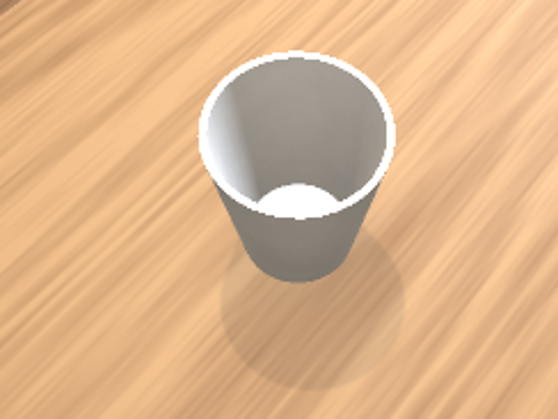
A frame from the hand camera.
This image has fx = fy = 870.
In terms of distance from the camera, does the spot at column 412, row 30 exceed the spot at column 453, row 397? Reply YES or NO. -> YES.
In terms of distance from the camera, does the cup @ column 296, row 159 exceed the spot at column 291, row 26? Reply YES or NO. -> NO.
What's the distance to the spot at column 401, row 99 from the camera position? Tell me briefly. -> I'd say 18.6 in.
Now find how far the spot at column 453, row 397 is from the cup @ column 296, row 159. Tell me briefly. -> Straight line: 5.4 in.
